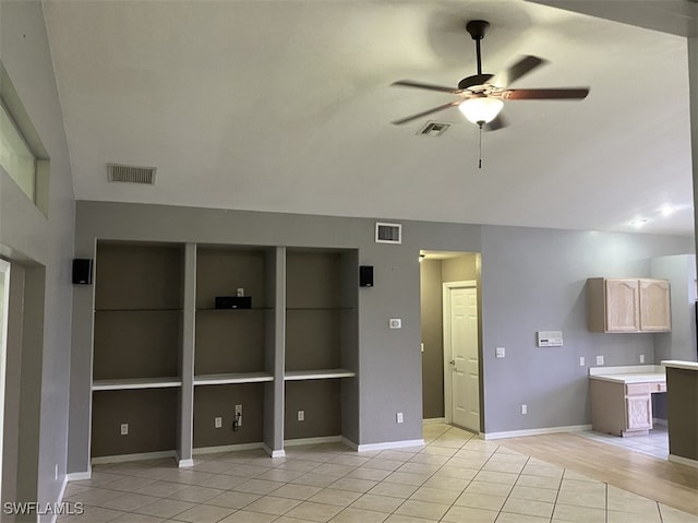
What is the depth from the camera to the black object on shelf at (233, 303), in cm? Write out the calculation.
Opposite edges: (214, 302), (251, 302)
Actual span parallel to the image plane ≈ 41.5 cm
Span in the image = 251 - 214 = 37 px
Focal length ≈ 550 px
Depth = focal length × actual span / span in the image = 550 × 41.5 / 37 = 616.9 cm
